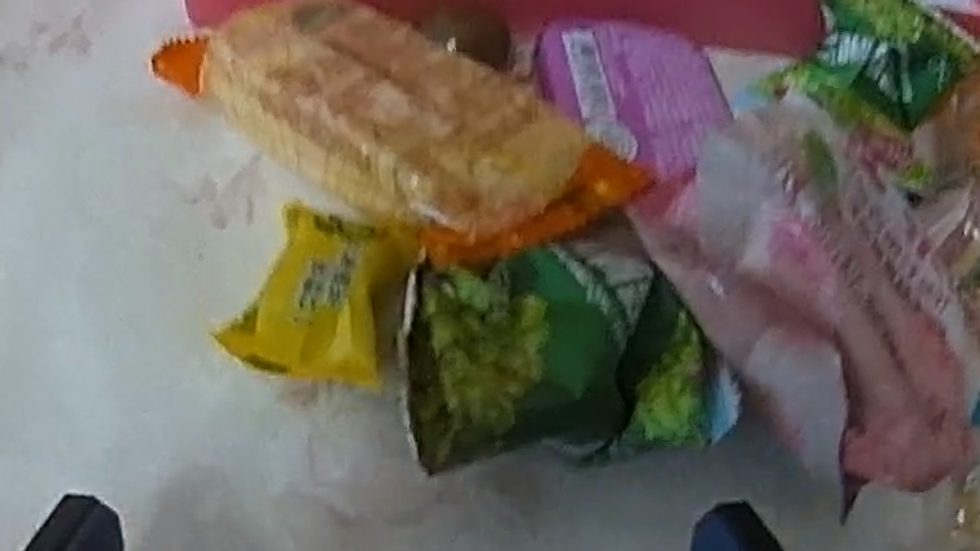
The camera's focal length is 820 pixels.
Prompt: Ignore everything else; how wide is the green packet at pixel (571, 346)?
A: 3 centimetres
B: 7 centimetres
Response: A

